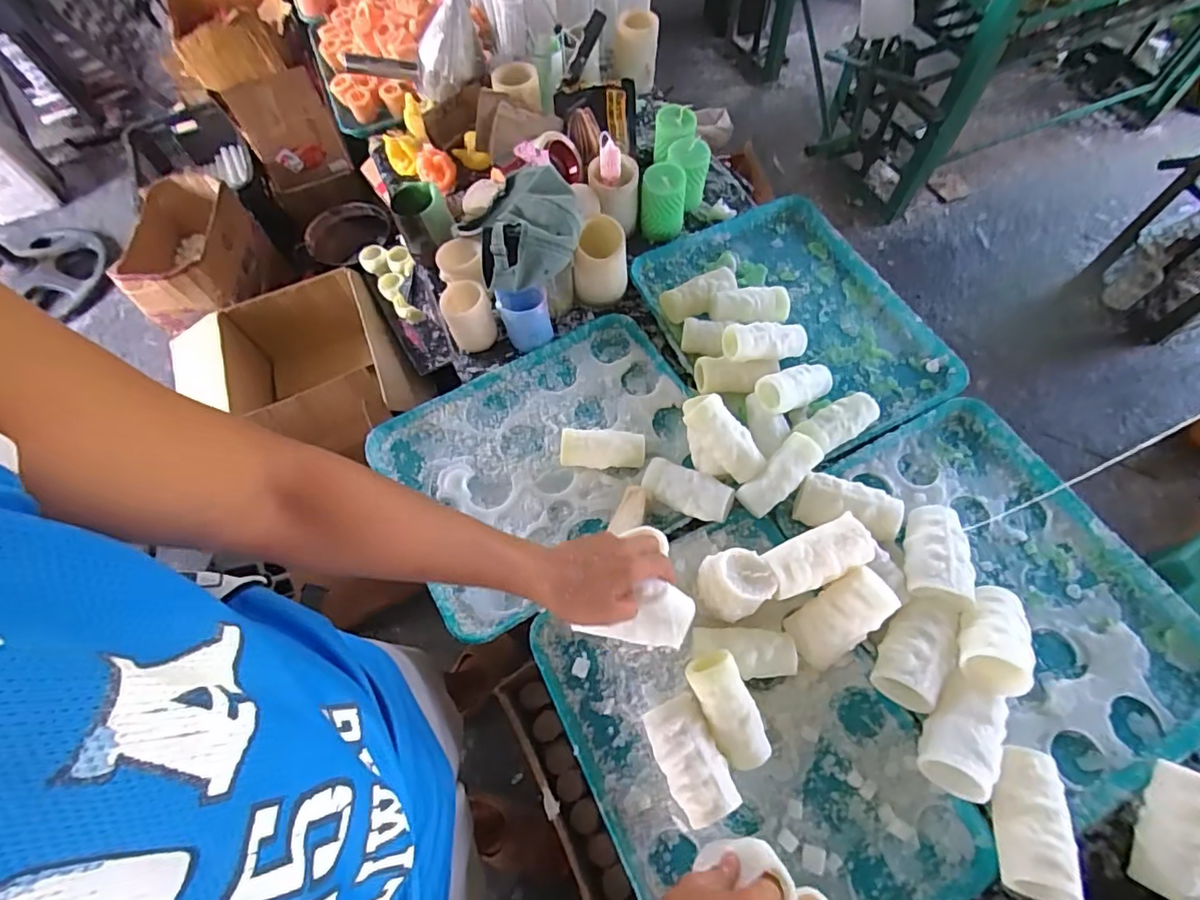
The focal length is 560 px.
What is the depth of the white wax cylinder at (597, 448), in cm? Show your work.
Endpoints: (559, 448), (645, 451)
Real size ≈ 11.7 cm
Size in the image = sqrt((645 - 559)^2 + (451 - 448)^2) = 86 px
Depth = focal length * real size / size in the image = 560 * 11.7 / 86 = 76.2 cm
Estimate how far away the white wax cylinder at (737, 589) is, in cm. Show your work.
Endpoints: (696, 585), (777, 585)
Real size ≈ 9.4 cm
Size in the image = 777 - 696 = 81 px
Depth = focal length * real size / size in the image = 560 * 9.4 / 81 = 65.0 cm
